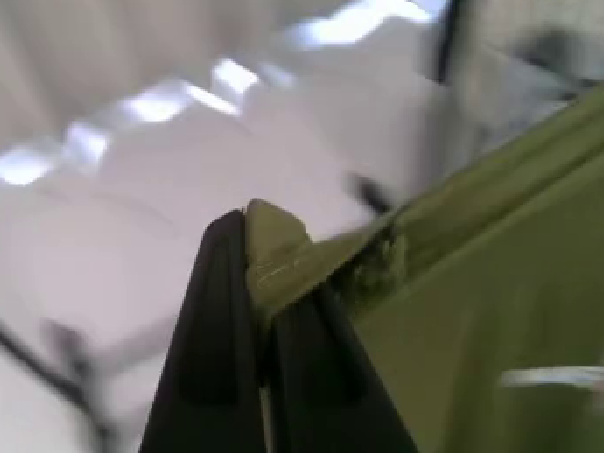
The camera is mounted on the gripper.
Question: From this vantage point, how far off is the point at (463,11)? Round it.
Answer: Close to 30 inches.

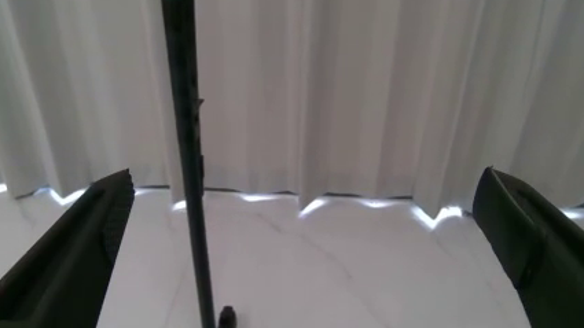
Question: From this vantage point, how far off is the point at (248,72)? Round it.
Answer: Close to 52 inches.

